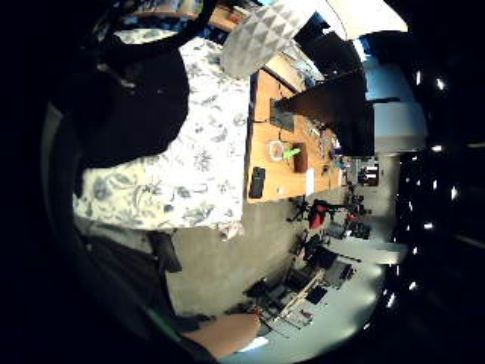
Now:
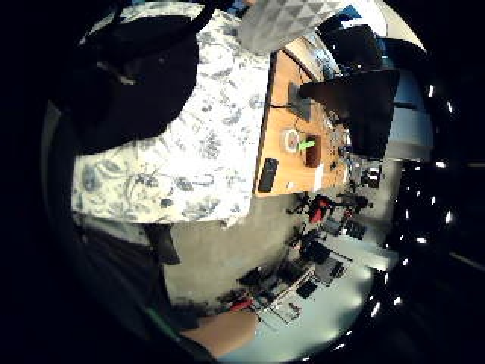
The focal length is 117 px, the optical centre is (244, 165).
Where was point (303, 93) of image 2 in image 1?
[284, 106]
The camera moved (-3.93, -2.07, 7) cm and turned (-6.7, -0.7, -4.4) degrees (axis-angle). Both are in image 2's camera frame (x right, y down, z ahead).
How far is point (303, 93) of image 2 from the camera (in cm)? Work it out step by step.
Same point in image 1: (284, 106)
Lens distortion: too large to triangulate
Depth by eye ≈ 49.3 cm
